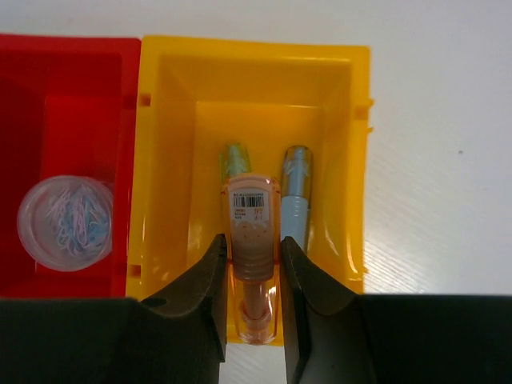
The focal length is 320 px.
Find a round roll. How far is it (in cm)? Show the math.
Location: (66, 222)
Endpoints: (64, 271), (65, 175)
Apparent span = √((65 − 64)² + (271 − 175)²) = 96 px
True span ≈ 5.9 cm
Distance from the camera = focal length × true span ÷ apparent span = 320 × 5.9 ÷ 96 = 19.7 cm
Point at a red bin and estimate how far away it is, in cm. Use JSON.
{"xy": [48, 80], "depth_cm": 20.8}
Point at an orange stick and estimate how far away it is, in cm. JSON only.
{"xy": [254, 228], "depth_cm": 12.8}
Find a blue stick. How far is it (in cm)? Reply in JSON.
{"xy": [295, 200], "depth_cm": 21.0}
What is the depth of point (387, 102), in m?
0.228
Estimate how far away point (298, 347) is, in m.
0.076
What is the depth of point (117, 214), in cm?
16.1
